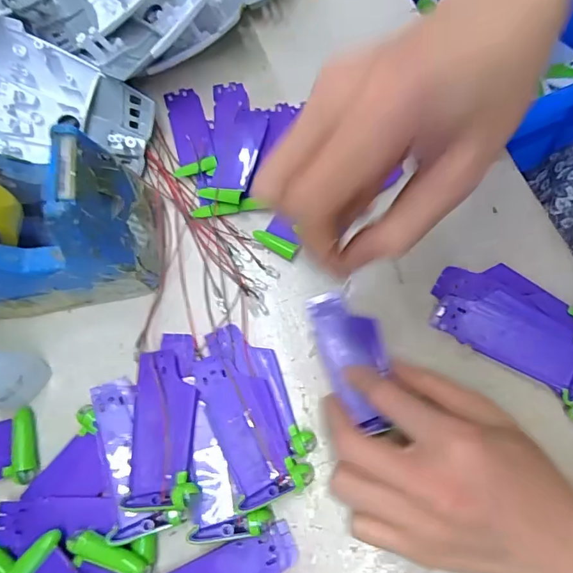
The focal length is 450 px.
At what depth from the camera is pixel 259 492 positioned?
24.2 cm

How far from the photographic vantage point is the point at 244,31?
36.5 centimetres

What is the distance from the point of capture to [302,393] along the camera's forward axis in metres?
0.271

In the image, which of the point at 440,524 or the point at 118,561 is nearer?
the point at 440,524

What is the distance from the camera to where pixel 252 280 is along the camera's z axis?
11.81 inches

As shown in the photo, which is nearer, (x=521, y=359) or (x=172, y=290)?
(x=521, y=359)

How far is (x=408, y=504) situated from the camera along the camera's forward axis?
198mm

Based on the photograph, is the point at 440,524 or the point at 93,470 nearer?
the point at 440,524

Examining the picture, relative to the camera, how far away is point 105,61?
0.316 metres

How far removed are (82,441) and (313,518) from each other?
0.143 m

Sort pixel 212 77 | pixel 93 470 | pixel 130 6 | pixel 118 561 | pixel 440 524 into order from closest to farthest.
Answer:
pixel 440 524 < pixel 118 561 < pixel 93 470 < pixel 130 6 < pixel 212 77

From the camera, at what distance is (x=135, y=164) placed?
330mm

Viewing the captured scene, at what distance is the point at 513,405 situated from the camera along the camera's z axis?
10.05 inches

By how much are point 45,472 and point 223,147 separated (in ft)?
0.777

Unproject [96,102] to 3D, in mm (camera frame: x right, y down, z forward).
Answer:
(-131, -127, 326)

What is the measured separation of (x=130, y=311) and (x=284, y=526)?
0.164 meters

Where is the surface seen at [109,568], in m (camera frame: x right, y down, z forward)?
(-0.093, 0.148, 0.235)

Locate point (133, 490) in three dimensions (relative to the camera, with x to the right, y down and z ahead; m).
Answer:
(-0.083, 0.112, 0.248)

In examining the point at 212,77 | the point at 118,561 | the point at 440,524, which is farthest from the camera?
the point at 212,77

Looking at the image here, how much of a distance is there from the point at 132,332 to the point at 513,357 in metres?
0.235

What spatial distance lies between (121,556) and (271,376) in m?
0.122

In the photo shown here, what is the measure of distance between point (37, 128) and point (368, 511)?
0.329 meters

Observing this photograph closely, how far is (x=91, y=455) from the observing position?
0.266 metres
